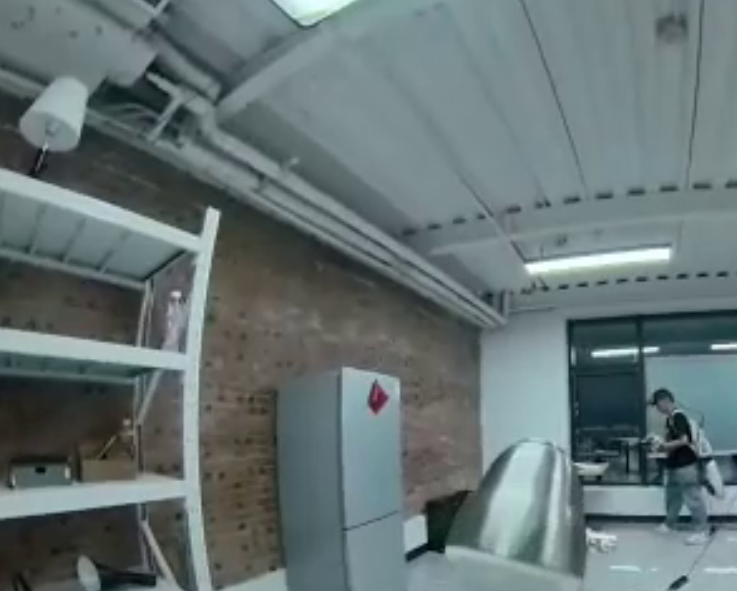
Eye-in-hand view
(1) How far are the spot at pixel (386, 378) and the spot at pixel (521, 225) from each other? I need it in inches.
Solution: 61.6 in
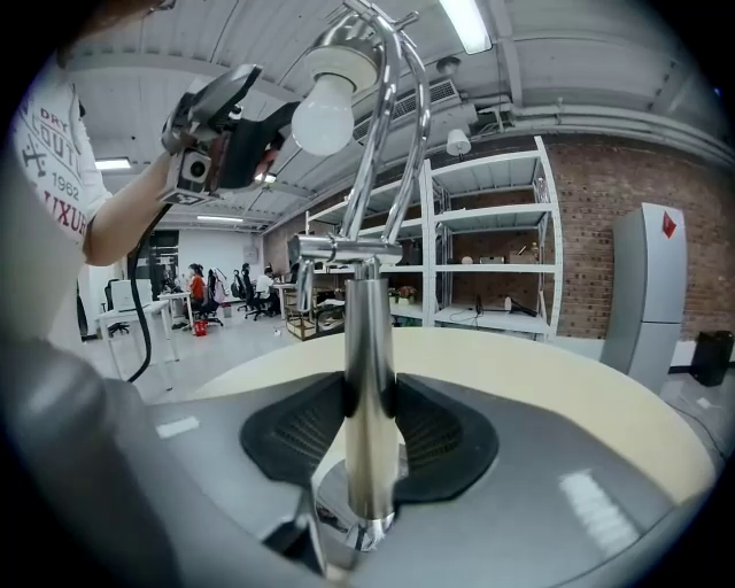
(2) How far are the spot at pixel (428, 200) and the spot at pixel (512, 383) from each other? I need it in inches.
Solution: 55.0 in
